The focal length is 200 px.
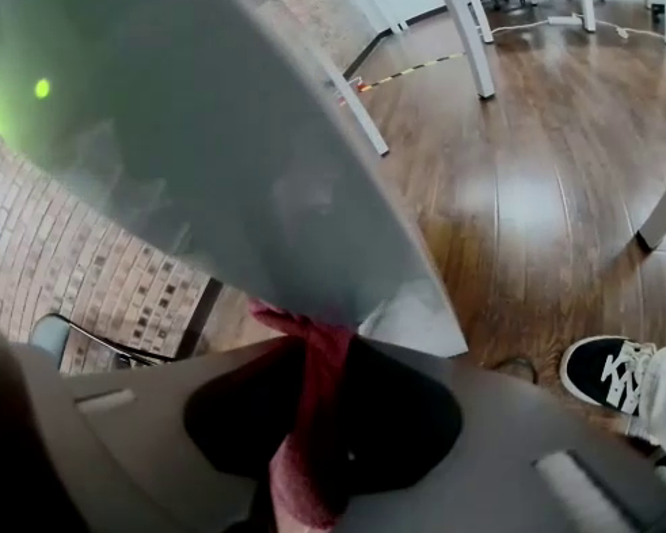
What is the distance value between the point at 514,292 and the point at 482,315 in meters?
0.078

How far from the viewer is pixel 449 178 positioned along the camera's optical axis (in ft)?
1.684

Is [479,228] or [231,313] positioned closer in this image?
[479,228]

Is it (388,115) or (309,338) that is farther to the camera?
(388,115)

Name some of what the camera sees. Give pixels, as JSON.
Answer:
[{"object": "red cloth", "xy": [322, 364]}]

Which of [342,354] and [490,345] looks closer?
[342,354]

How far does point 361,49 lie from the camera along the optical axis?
5.318ft

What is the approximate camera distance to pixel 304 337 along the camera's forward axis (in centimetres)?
10.4

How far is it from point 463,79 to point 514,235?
2.913ft

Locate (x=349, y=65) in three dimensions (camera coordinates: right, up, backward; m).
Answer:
(0.180, 2.055, -1.525)

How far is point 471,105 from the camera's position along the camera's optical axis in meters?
0.556

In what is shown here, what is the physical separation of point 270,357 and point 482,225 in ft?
1.690

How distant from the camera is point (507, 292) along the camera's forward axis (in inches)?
13.02

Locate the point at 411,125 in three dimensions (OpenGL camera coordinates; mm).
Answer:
(339, 588, -714)

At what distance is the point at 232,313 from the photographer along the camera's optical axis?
87.9 centimetres

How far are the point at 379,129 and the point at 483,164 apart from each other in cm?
57.8

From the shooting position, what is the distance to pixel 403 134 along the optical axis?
2.354 feet

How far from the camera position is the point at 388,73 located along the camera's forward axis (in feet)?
3.639
